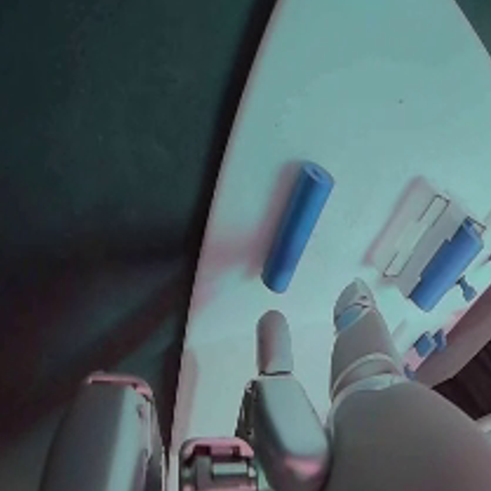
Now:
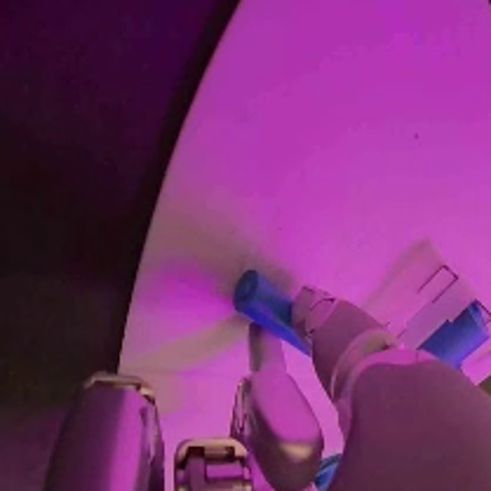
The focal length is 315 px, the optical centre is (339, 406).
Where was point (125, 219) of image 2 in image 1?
[187, 219]
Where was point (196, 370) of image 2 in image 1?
[246, 328]
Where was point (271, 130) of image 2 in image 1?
[293, 126]
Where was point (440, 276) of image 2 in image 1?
[435, 203]
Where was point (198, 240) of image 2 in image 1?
[245, 222]
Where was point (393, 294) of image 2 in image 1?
[398, 227]
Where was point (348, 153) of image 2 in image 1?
[352, 128]
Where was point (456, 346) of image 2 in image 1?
[456, 259]
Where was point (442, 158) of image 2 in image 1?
[424, 111]
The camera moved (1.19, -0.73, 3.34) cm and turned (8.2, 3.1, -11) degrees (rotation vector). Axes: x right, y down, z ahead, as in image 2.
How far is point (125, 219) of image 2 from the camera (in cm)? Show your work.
In image 1: (187, 219)
Lens distortion: too large to triangulate
Depth: about 7.8 cm
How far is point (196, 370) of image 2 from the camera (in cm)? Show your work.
In image 1: (246, 328)
Lens distortion: too large to triangulate
Depth: about 14.5 cm
